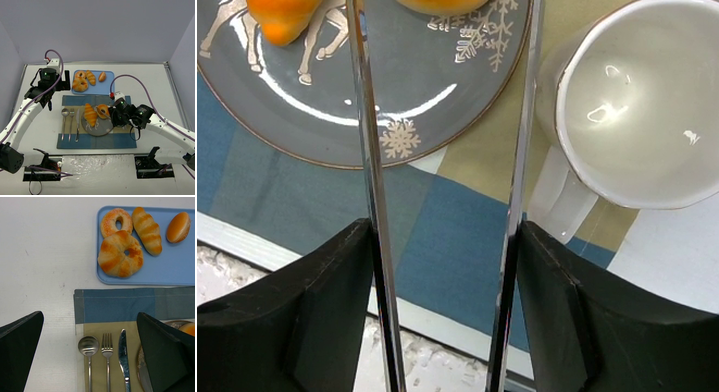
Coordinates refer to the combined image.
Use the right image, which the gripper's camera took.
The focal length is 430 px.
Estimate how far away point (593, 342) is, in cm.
6.7
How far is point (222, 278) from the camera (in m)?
0.325
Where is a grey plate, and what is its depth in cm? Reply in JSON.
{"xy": [378, 72], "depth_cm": 27.2}
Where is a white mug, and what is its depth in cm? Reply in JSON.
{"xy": [665, 99], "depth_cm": 23.2}
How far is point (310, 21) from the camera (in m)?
0.267
